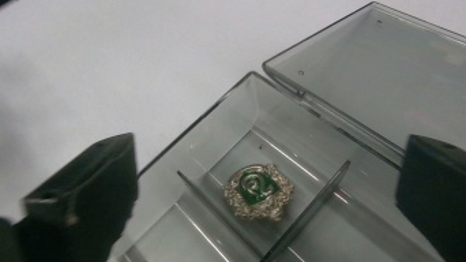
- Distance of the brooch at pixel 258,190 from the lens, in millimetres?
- 150 mm
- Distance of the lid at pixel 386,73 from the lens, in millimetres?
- 188 mm
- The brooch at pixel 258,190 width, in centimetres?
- 3.6 cm
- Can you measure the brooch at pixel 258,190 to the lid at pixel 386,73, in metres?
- 0.114 m
